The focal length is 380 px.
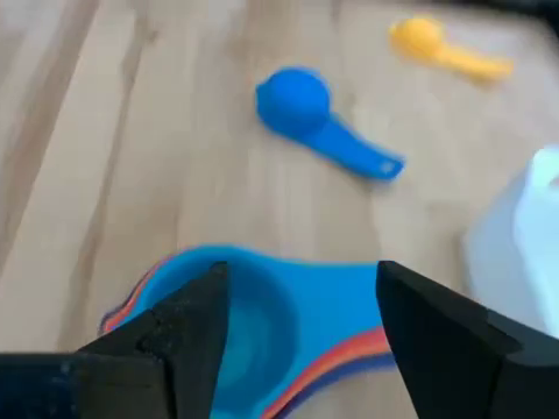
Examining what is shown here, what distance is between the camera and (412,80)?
0.375m

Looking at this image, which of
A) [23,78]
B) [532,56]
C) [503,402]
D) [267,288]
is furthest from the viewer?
[532,56]

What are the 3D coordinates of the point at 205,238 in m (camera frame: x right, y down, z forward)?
(-0.047, 0.018, 0.238)

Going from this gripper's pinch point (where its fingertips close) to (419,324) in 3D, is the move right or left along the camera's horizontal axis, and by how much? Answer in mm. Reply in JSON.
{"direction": "right", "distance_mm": 24}

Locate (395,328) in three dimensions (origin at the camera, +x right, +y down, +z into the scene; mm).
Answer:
(29, 30, 94)

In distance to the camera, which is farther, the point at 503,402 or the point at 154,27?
the point at 154,27

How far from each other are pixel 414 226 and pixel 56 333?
237 millimetres

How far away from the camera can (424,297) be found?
81 mm

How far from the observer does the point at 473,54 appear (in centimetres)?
42.1

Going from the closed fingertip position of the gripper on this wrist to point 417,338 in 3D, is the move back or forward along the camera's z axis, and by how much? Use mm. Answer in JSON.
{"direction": "back", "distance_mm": 26}

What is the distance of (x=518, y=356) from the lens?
0.058 meters

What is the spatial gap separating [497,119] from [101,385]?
418mm

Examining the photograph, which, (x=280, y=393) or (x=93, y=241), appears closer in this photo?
(x=280, y=393)

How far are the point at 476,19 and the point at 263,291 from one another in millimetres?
473

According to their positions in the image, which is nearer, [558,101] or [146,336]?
[146,336]

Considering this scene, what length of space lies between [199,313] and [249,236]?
17.2 cm

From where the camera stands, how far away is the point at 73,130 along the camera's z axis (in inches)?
10.24

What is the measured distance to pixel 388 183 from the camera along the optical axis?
11.64 inches

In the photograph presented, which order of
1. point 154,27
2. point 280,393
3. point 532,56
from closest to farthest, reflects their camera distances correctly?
point 280,393, point 154,27, point 532,56

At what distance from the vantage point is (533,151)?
356 mm

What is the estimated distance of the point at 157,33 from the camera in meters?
0.334

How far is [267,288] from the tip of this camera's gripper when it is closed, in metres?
0.065

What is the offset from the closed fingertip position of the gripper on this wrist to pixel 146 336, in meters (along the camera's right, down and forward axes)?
(-0.029, 0.002, -0.047)

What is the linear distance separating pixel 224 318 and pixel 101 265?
151 millimetres

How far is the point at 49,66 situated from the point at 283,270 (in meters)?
0.255

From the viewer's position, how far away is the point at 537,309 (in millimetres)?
200

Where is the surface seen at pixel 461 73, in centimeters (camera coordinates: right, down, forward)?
(18.9, -14.1, 39.9)
